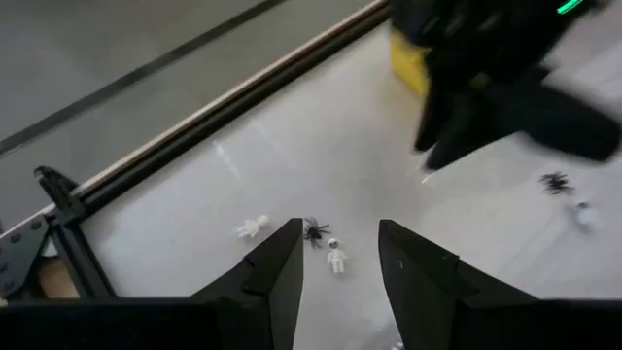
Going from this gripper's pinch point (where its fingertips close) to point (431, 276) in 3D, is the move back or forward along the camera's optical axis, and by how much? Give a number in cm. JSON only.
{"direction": "back", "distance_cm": 4.1}

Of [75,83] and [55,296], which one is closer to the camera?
[55,296]

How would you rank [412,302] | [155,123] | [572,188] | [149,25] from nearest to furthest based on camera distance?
1. [412,302]
2. [572,188]
3. [155,123]
4. [149,25]

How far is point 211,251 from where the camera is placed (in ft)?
1.076

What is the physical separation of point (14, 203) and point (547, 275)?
171.2 centimetres

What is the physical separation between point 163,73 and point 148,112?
0.233 meters

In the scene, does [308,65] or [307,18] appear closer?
[308,65]

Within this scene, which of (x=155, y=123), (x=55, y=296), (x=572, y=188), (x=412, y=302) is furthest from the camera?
(x=155, y=123)

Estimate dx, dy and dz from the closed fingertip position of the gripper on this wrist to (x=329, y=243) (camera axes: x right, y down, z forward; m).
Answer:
(0.006, 0.047, 0.209)

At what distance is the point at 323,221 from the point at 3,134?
5.801 feet

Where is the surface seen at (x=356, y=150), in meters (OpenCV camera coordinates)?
(0.050, -0.033, 0.372)

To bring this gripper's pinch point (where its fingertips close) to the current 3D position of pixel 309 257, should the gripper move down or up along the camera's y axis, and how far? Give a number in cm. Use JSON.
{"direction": "down", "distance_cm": 6.2}

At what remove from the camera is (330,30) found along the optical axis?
1.417 ft

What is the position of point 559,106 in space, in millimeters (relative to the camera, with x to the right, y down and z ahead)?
(118, -34, 149)

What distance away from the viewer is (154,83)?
4.910 ft

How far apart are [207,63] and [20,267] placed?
1413 mm

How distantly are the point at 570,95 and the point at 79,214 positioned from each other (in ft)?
1.386

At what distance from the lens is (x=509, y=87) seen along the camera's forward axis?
0.180m

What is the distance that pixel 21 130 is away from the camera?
1.403m

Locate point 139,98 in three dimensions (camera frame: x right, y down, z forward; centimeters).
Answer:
(-81.4, -37.0, 145.9)

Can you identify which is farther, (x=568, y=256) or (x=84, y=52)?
(x=84, y=52)

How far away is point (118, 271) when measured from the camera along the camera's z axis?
321 millimetres

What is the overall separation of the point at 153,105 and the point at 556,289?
1.560 meters

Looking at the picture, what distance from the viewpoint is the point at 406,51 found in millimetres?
361

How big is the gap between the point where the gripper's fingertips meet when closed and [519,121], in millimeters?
121

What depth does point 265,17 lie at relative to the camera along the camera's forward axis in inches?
65.10

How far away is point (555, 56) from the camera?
16.83 inches
